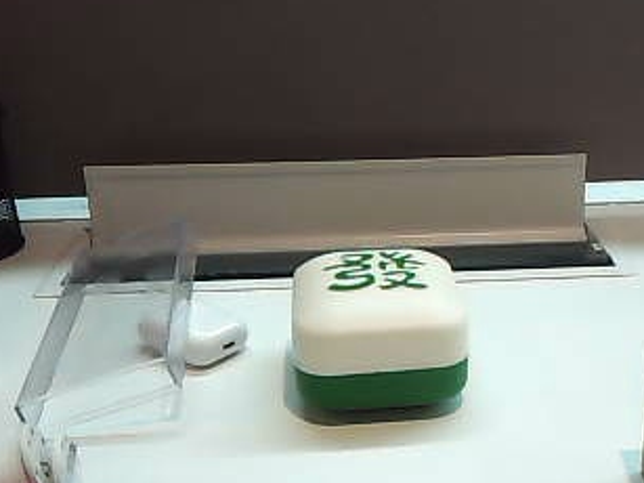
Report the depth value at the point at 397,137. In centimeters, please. 74.7 cm
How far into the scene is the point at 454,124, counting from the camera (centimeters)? 74.3 cm
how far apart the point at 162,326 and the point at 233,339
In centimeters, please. 6.4 cm
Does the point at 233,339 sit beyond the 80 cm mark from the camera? No
